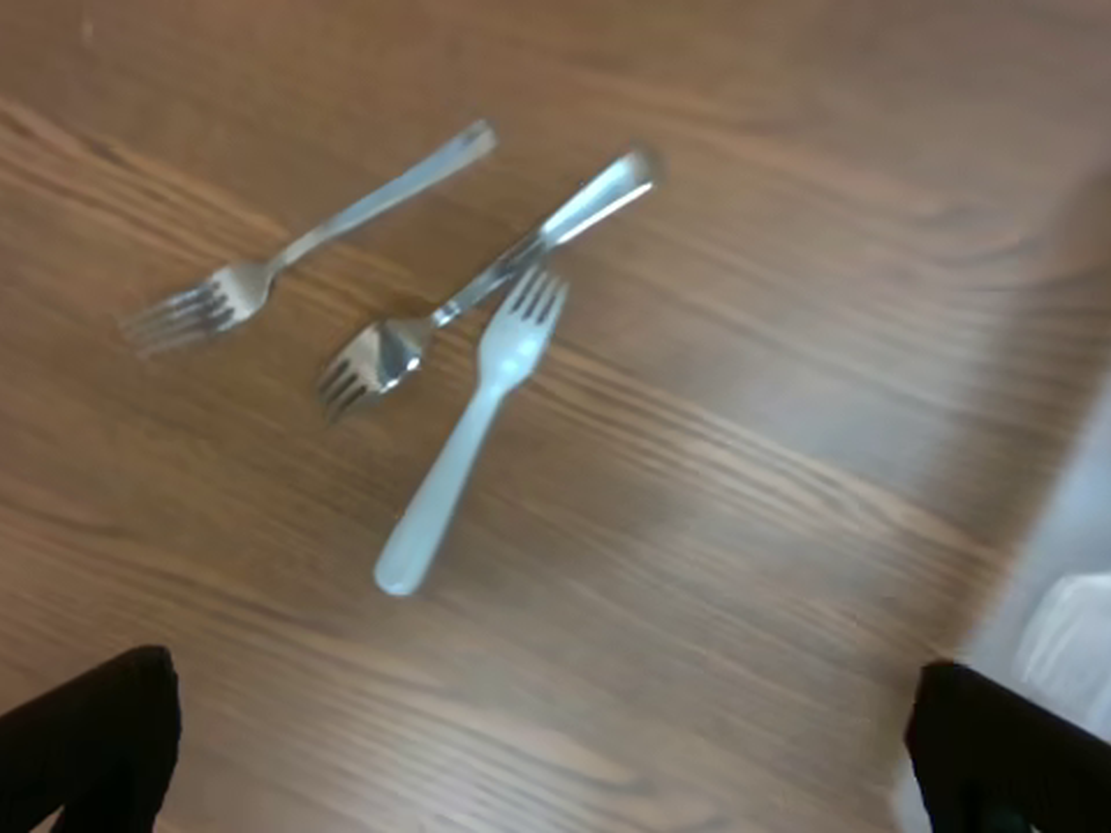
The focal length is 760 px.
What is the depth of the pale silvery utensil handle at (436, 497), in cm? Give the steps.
Physical size: about 10.4 cm
Edges: (389, 593), (490, 390)
Size in the image = sqrt((490 - 389)^2 + (593 - 390)^2) = 227 px
Depth = focal length * physical size / size in the image = 760 * 10.4 / 227 = 34.8 cm
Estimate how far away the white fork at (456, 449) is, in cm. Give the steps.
Physical size: about 16.0 cm
Edges: (384, 588), (549, 274)
Size in the image = sqrt((549 - 384)^2 + (588 - 274)^2) = 355 px
Depth = focal length * physical size / size in the image = 760 * 16.0 / 355 = 34.3 cm
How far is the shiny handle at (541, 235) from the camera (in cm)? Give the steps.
Physical size: about 10.0 cm
Edges: (461, 289), (654, 160)
Size in the image = sqrt((654 - 461)^2 + (289 - 160)^2) = 232 px
Depth = focal length * physical size / size in the image = 760 * 10.0 / 232 = 32.8 cm
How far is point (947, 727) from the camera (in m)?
0.087
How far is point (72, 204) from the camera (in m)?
0.347
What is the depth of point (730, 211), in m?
0.322
